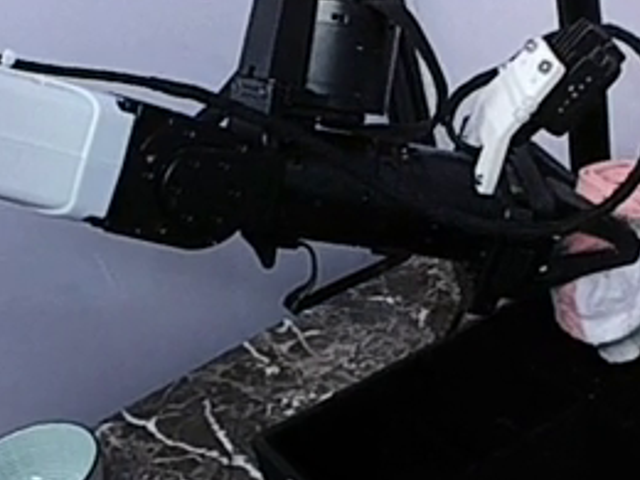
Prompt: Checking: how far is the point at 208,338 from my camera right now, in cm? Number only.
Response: 72.8

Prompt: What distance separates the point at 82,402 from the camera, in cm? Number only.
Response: 67.1

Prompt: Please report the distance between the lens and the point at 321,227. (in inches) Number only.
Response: 15.7

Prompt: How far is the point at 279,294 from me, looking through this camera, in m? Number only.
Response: 0.764

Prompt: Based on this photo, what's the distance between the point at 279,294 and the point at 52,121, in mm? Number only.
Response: 447

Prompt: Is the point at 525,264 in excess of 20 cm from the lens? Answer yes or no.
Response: Yes

